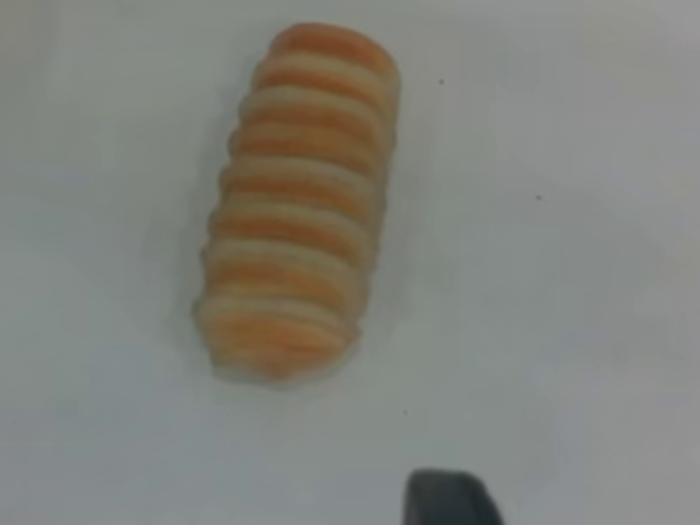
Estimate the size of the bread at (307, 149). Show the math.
Real span ≈ 14.1 cm
Opposite edges: (269, 378), (328, 25)
Apparent span = √((328 - 269)² + (378 - 25)²) = 358 px
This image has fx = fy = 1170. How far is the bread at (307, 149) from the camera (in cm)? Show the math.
Depth = focal length × real span / apparent span = 1170 × 14.1 / 358 = 46.1 cm
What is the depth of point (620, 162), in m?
0.481
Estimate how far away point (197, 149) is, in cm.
48.8
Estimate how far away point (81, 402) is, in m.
0.445
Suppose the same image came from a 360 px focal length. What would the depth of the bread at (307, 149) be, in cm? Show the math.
Depth = focal length × real span / apparent span = 360 × 14.1 / 358 = 14.2 cm
